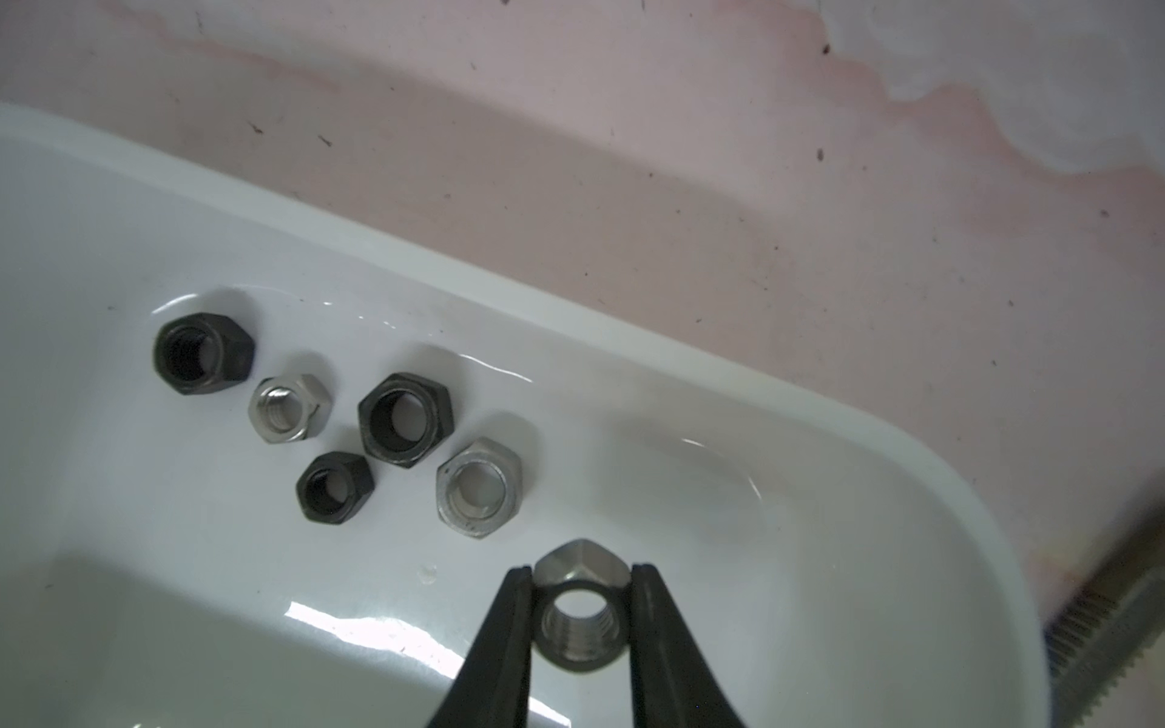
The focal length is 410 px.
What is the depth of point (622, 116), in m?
0.14
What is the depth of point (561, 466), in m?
0.13
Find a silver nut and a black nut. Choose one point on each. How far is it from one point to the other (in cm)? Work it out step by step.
Silver nut: pixel (475, 519), depth ≈ 12.0 cm
Black nut: pixel (204, 350), depth ≈ 12.5 cm
Difference in the image plane ≈ 9.6 cm
Depth difference = 12.5 - 12.0 = 0.5 cm
Straight-line distance = sqrt(difference in the image plane^2 + depth difference^2) = sqrt(9.6^2 + 0.5^2) = 9.6 cm
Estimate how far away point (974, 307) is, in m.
0.14
